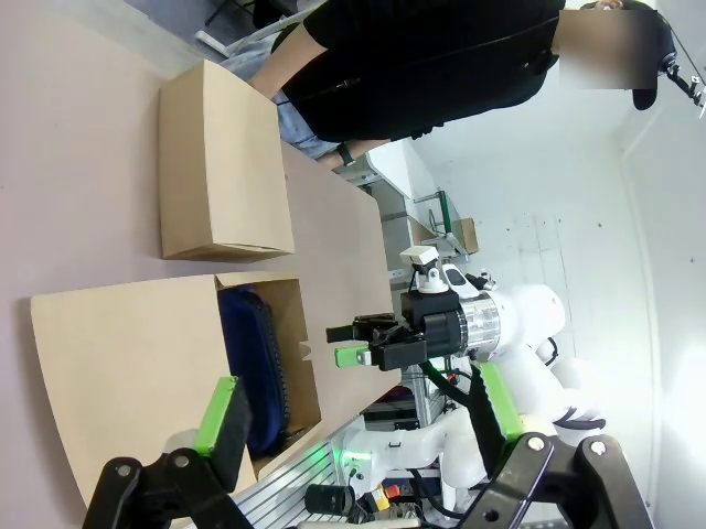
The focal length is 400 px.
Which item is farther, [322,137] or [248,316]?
[322,137]

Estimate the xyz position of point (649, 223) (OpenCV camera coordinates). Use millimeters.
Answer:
(2298, -366, 2490)

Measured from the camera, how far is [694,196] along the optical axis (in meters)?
1.900

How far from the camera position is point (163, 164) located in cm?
44.6

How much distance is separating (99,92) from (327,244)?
1.918 feet

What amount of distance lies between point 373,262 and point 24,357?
965 mm

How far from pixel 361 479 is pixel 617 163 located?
10.088 feet

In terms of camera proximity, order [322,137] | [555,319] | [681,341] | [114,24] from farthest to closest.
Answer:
[681,341]
[322,137]
[555,319]
[114,24]

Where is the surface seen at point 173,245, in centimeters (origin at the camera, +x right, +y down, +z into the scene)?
(-21.0, -3.0, 43.8)

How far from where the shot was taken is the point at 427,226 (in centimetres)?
231.2

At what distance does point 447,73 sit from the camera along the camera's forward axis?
675 mm

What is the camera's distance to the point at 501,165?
3057 millimetres

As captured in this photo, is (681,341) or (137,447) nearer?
(137,447)

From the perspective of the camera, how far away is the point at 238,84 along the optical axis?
19.39 inches

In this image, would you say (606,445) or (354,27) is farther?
(354,27)

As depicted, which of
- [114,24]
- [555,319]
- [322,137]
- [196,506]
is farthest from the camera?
[322,137]

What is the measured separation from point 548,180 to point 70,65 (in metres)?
3.240

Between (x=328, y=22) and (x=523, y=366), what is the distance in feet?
2.187

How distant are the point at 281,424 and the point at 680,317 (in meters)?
2.968

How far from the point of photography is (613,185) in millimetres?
2698

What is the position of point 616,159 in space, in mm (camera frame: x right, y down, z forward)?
(2157, -911, 2697)

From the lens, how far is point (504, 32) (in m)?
0.581

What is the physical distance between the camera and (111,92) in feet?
1.271
